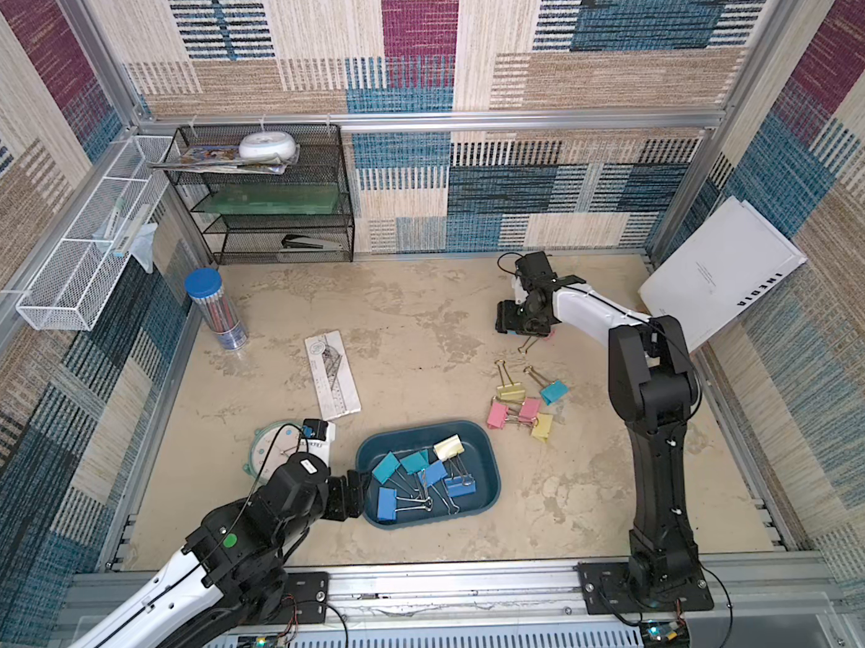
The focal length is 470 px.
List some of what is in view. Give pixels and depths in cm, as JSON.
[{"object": "teal plastic storage box", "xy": [415, 473], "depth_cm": 85.6}, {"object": "packaged ruler card", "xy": [338, 396], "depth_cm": 97.2}, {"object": "green tray on shelf", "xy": [309, 197], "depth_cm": 107.9}, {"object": "blue-lid pencil tube", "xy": [205, 286], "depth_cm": 91.5}, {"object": "black wire shelf rack", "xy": [257, 192], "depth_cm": 102.4}]
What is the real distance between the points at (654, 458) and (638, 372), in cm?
12.4
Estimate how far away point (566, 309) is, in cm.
76.2
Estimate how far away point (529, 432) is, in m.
0.916
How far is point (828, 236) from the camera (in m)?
0.750
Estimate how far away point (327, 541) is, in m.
0.806
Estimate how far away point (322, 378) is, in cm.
99.8
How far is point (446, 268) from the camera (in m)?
1.205
